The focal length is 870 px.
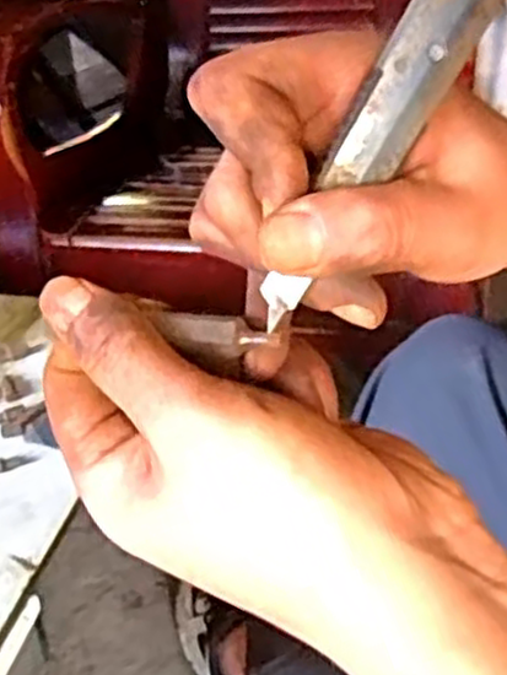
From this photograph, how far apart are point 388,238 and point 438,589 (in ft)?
0.258

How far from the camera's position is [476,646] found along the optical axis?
0.194 metres

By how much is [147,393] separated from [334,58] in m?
0.095

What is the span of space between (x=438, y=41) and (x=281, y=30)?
1399 millimetres

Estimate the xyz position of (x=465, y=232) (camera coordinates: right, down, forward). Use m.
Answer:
(0.054, -0.027, 0.226)

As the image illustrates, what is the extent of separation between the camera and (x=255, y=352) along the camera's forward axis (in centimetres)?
23.2

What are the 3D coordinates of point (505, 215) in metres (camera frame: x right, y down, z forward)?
(0.067, -0.033, 0.234)

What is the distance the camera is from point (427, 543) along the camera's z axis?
8.10 inches

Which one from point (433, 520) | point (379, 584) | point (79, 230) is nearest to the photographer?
point (379, 584)

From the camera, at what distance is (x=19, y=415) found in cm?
68.3

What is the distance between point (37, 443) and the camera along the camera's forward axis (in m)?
0.658

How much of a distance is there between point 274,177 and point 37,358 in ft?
1.874

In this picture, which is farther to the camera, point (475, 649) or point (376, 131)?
point (376, 131)

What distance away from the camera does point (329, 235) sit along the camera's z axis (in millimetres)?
208

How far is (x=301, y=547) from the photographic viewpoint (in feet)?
0.642

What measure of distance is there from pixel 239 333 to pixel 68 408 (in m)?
0.056

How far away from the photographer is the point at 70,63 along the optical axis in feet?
9.103

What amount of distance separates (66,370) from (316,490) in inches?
3.59

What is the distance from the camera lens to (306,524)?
19.7 cm

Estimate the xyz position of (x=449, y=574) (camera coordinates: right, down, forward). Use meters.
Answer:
(0.043, 0.052, 0.203)

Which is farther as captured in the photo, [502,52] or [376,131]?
[502,52]

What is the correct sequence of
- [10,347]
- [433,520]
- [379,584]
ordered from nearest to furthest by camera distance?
[379,584], [433,520], [10,347]

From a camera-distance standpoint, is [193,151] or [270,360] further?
[193,151]
